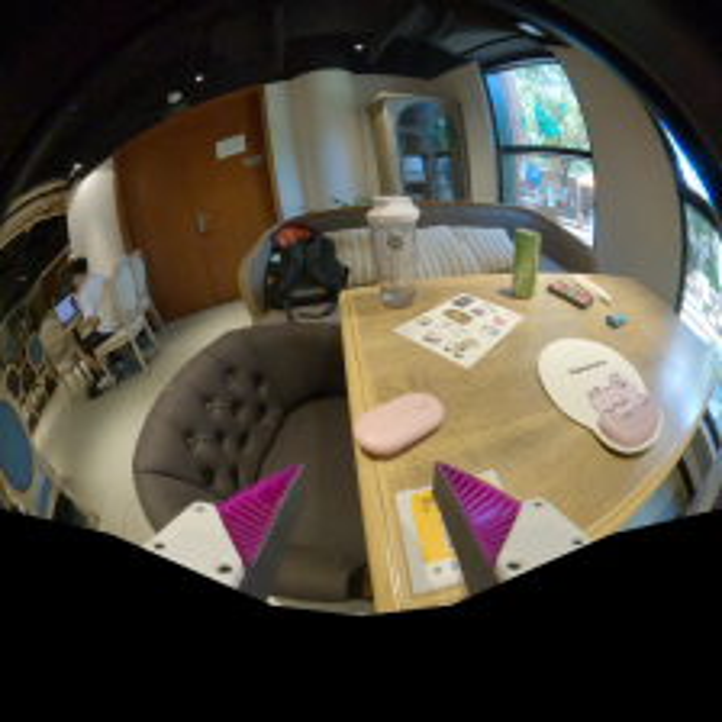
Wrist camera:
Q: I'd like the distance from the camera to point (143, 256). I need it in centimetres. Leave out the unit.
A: 229.4
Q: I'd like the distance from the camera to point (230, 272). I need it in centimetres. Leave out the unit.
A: 276.5
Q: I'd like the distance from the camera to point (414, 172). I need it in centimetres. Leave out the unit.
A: 213.5
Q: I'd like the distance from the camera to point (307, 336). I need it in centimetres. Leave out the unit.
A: 69.8
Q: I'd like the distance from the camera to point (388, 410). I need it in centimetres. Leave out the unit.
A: 31.0
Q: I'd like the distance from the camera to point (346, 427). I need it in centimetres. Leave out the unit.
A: 66.6
